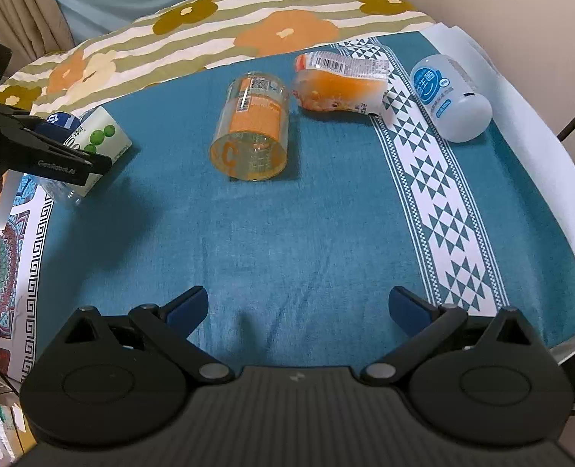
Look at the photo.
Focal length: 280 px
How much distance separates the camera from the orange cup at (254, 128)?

18.6 cm

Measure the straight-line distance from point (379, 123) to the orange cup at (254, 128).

13.3 cm

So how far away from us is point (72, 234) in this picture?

24.8 cm

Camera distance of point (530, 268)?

17.2 cm

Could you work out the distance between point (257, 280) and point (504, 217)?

21.8 cm

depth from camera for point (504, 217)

19.5 cm

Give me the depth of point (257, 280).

20.7 cm

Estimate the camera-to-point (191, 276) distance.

21.4 cm

